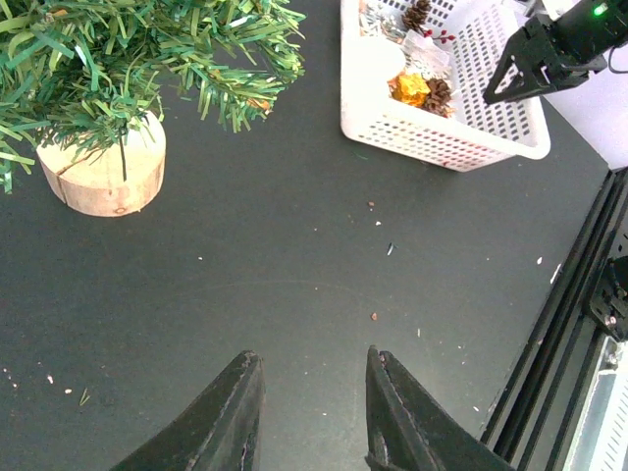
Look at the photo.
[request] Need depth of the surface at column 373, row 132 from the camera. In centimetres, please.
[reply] Depth: 45.1 cm.
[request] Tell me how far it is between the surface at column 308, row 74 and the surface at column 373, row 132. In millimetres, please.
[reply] 124 mm
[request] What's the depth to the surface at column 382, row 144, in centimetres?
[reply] Its depth is about 47.4 cm.
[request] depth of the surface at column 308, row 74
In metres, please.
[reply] It's about 0.494 m away.
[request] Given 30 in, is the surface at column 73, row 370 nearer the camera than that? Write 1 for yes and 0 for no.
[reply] 1
